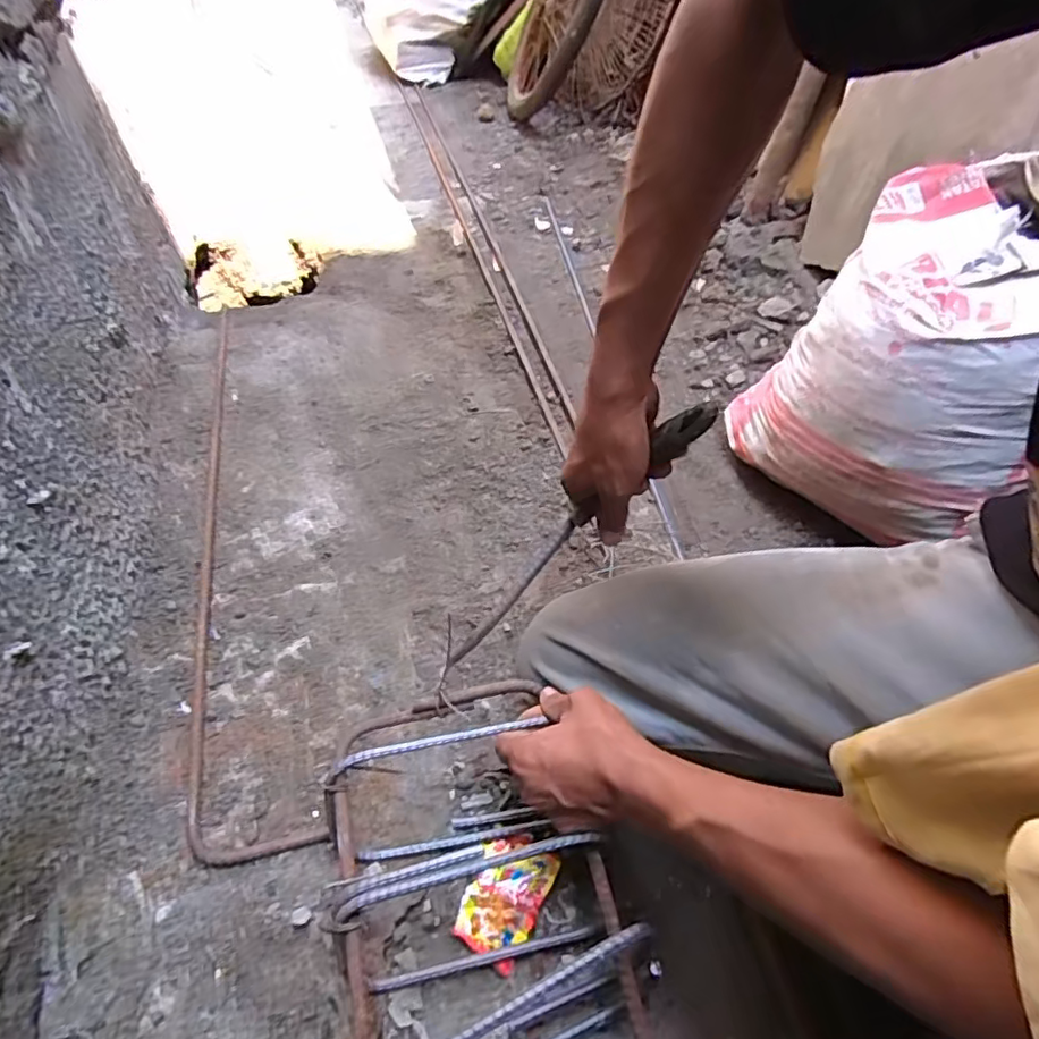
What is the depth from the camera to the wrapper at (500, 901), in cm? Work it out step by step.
Opposite edges: (529, 834), (480, 954)
Physical span across the line of sight ≈ 10.3 cm
Span in the image = √((529 − 480)² + (954 − 834)²) = 130 px
Focal length ≈ 660 px
Distance = focal length × physical span ÷ span in the image = 660 × 10.3 ÷ 130 = 52.3 cm
